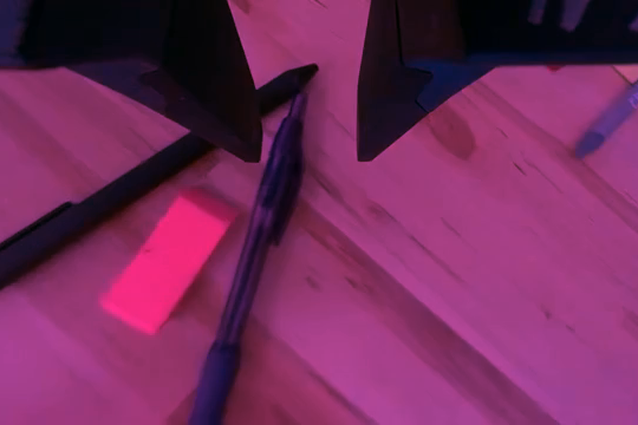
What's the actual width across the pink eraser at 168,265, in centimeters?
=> 2.1 centimetres
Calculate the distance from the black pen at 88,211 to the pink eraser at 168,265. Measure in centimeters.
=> 3.3 centimetres
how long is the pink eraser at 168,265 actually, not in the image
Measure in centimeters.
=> 5.1 centimetres
